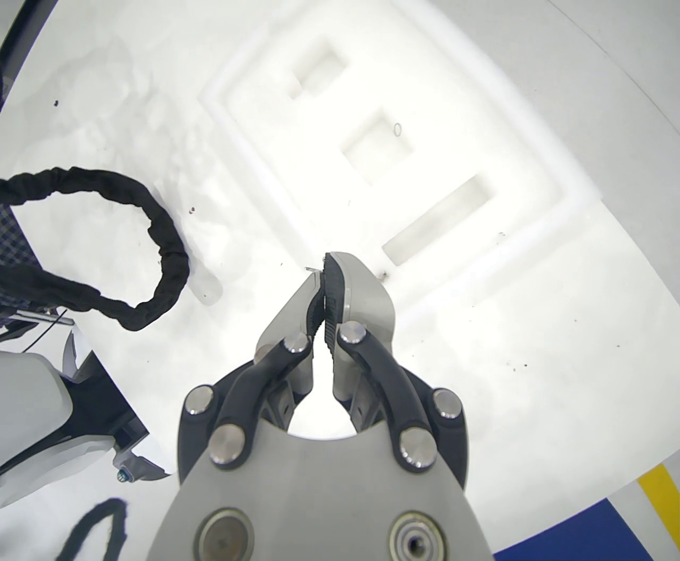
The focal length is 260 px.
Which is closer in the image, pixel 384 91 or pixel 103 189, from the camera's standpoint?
pixel 384 91

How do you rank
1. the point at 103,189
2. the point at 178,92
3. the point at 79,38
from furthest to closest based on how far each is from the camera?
the point at 79,38, the point at 178,92, the point at 103,189

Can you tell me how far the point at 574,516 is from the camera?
0.762 ft

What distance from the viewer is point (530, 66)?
0.198m

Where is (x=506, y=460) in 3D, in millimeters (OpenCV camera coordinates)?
(183, 198, 245)

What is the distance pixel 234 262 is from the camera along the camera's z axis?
0.981ft

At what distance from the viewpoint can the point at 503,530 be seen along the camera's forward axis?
0.825 ft

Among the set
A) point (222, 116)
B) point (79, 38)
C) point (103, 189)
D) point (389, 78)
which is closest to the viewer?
point (389, 78)

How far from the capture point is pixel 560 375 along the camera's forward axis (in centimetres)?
22.6

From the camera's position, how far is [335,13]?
0.212m

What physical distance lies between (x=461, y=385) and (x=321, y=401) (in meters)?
0.154

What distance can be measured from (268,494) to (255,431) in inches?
0.54

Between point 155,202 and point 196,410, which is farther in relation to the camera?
point 155,202

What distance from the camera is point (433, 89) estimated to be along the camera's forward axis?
202mm

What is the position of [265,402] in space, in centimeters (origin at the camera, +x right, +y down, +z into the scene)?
(-1.8, 3.6, 6.7)

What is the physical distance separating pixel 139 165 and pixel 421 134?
1.128 feet

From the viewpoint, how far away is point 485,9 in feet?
0.677

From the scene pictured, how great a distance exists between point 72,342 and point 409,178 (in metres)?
1.149

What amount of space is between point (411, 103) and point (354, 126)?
0.051m

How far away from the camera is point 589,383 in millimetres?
219

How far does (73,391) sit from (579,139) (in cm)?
109.5

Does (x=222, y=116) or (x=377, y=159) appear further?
(x=222, y=116)

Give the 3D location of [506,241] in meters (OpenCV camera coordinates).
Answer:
(0.142, -0.023, 0.198)
